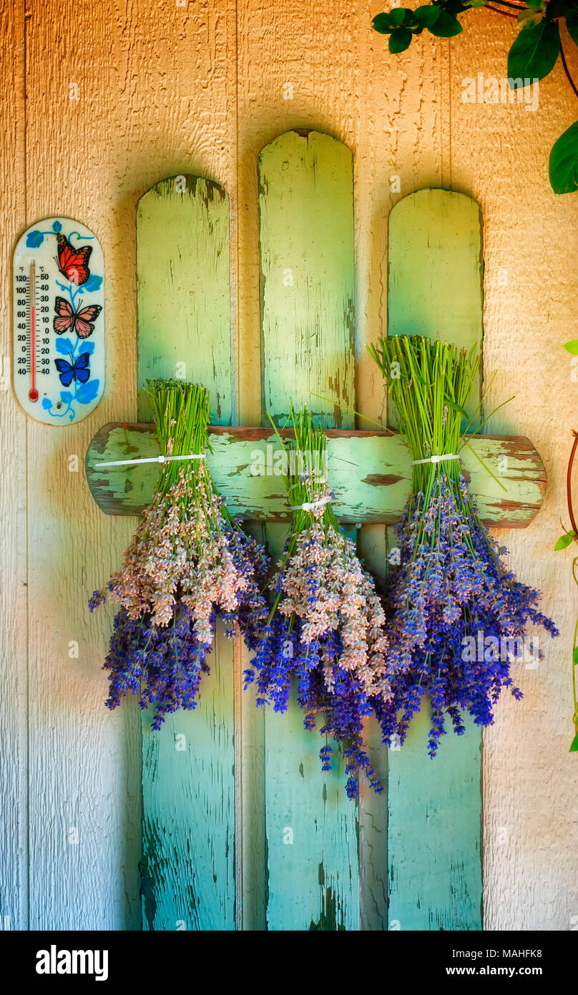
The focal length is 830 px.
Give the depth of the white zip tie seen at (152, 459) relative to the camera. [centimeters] 79.6 cm.
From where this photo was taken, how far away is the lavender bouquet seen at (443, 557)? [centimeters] 77.7 cm.
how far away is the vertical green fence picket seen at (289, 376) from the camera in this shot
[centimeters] 83.6 cm.
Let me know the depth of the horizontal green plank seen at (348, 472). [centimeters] 83.0 cm.
